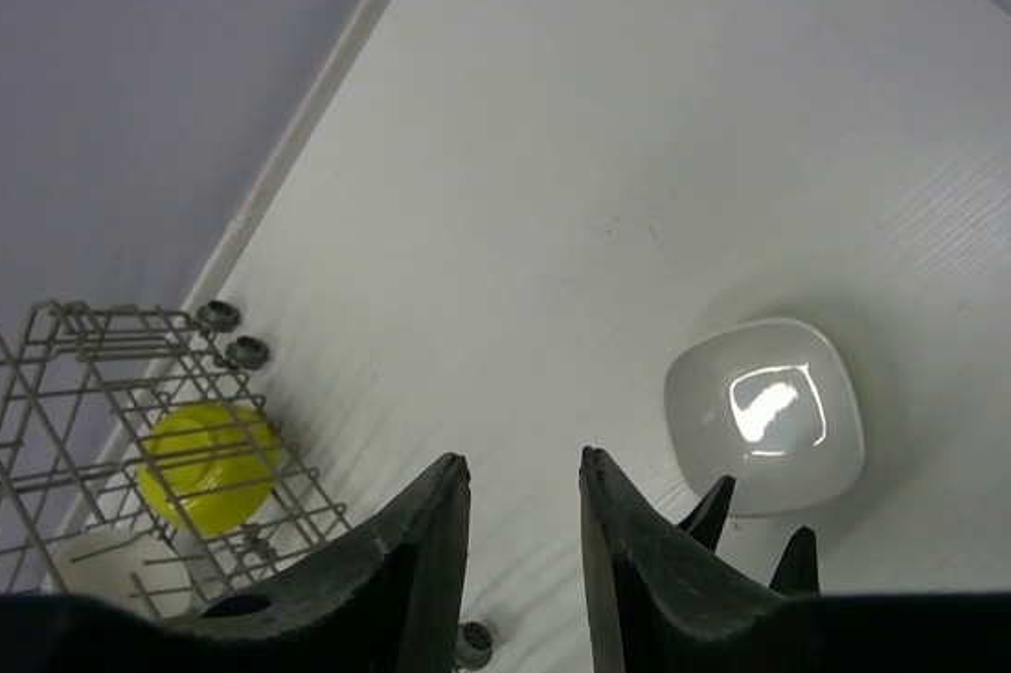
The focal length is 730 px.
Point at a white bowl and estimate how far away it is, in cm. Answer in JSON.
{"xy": [760, 399], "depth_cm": 42.5}
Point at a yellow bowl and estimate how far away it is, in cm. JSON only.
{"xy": [204, 444], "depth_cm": 55.6}
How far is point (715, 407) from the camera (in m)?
0.439
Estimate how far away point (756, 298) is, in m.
0.423
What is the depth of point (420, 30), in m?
0.534
